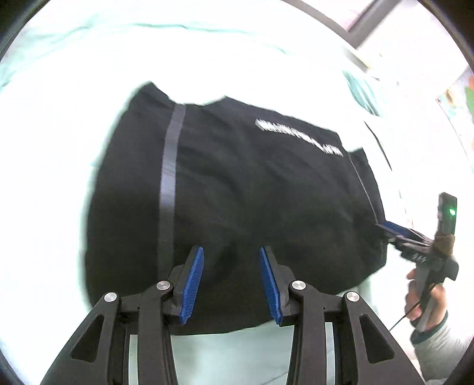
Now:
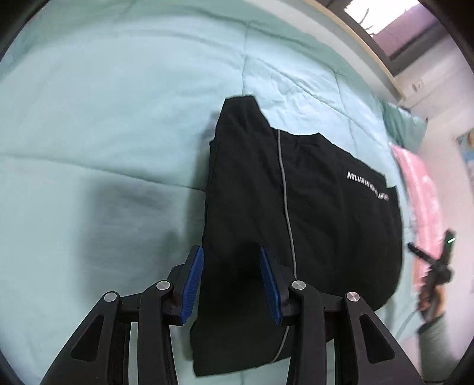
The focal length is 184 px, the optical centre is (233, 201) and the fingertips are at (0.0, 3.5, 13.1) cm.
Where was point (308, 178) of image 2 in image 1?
[200, 133]
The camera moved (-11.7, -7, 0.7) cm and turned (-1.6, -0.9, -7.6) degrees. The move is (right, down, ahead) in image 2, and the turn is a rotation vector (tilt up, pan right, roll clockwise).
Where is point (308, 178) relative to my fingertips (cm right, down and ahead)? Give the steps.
Match in image 1: (200, 133)
Lens distortion: too large to triangulate
Estimated depth ~ 20.3 cm
Right of the camera ~ 8.8 cm
Down from the camera ~ -2.8 cm
From the fingertips = (right, down, depth) - fingertips = (8.8, -2.8, 20.3) - (0.0, 3.5, 13.1) = (8.8, -6.3, 7.2) cm
Between the fingers? no
